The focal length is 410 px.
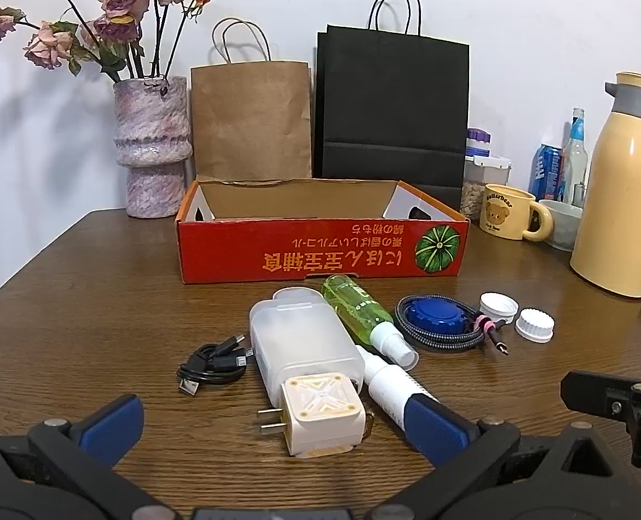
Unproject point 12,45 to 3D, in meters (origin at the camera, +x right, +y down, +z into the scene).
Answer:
(-0.609, -0.469, 0.574)

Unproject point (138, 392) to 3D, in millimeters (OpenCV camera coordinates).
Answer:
(-128, 93, 257)

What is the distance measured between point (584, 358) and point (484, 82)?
632 millimetres

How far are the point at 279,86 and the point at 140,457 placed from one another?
0.613 m

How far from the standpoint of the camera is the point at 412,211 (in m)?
0.596

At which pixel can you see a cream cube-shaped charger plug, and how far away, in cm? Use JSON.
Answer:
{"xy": [321, 416], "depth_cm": 21.0}

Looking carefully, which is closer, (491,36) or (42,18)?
(42,18)

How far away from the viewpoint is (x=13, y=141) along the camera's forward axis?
650mm

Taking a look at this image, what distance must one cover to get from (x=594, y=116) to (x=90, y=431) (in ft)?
3.635

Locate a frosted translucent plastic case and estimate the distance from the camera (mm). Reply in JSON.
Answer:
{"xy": [305, 337], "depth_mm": 271}

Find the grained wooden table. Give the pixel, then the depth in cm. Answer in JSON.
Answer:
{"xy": [69, 282], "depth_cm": 41.5}

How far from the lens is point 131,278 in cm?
43.3

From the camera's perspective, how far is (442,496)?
0.199 ft

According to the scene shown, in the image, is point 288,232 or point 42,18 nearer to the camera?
point 288,232

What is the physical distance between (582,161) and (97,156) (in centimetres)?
103.5

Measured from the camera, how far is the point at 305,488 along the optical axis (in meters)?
0.196

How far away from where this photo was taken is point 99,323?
338mm

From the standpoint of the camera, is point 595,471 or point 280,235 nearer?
point 595,471

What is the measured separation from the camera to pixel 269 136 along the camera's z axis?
26.37 inches

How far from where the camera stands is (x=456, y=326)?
0.348m
